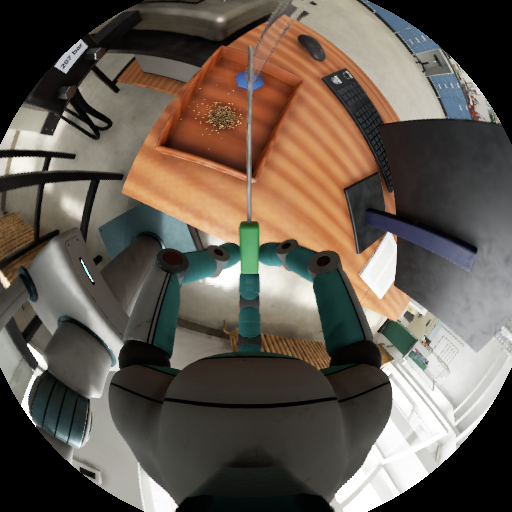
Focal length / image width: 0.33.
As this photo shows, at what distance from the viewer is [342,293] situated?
7.3cm

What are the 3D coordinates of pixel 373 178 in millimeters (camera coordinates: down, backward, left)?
(-227, -371, -344)

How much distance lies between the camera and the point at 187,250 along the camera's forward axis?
79.0 cm

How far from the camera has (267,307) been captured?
57.42 inches

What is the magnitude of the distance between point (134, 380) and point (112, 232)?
94.4 centimetres

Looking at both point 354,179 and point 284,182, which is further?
point 354,179

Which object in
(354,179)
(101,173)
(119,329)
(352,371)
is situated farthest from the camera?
(101,173)

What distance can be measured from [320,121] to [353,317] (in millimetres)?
436

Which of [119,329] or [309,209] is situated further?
[309,209]

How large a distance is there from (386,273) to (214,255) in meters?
0.742

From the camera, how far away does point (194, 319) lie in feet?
4.337

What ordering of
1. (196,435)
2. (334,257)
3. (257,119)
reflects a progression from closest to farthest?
1. (196,435)
2. (334,257)
3. (257,119)

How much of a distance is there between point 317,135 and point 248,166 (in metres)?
0.324

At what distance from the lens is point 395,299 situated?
0.724 meters

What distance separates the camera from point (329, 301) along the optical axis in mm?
75

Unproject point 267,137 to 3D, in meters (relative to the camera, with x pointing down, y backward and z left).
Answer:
(-0.242, -0.284, -0.023)

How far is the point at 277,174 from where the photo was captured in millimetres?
328

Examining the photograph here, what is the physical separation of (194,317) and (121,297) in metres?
1.069

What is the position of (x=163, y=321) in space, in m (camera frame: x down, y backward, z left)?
(0.028, -0.061, 0.040)

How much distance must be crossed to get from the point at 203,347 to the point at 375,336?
11.452ft

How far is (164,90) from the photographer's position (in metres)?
0.514

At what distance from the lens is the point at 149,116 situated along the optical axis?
25.89 inches

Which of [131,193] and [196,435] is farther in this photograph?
[131,193]
